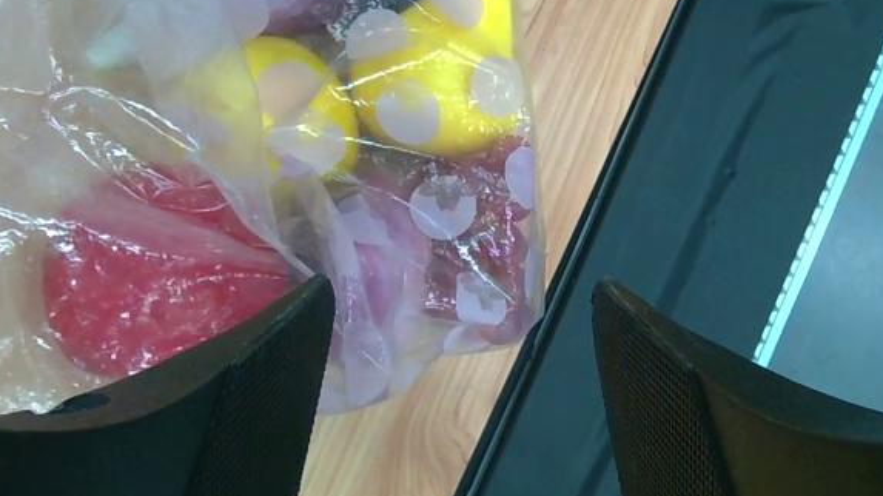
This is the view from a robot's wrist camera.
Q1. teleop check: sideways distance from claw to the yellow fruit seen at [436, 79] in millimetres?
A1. left 11 mm

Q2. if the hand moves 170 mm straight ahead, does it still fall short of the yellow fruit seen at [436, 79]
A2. no

